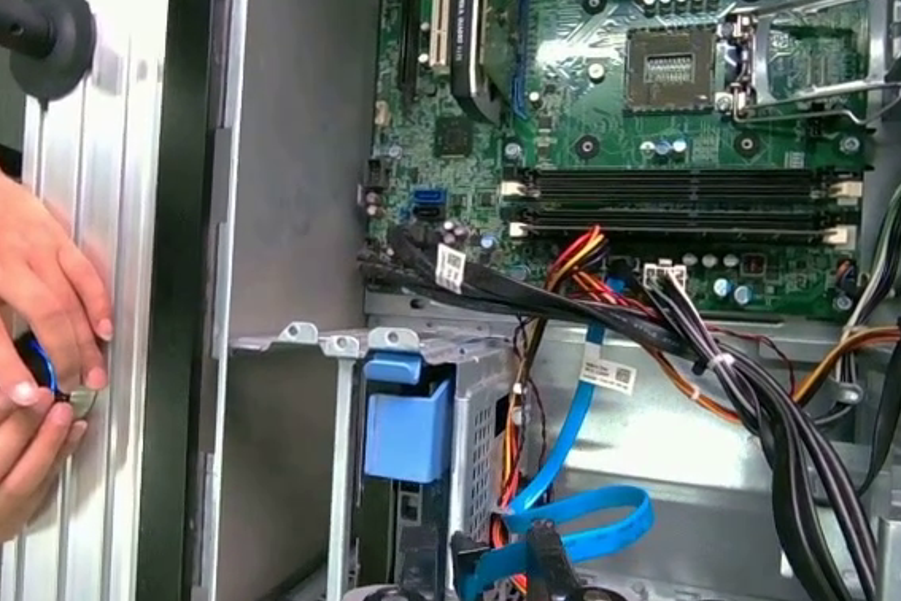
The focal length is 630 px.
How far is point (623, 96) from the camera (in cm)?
31.5
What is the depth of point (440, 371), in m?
0.214
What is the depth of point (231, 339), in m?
0.218
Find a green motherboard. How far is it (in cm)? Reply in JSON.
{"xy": [638, 96], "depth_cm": 31.2}
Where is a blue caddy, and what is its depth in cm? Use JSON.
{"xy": [409, 425], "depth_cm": 19.8}
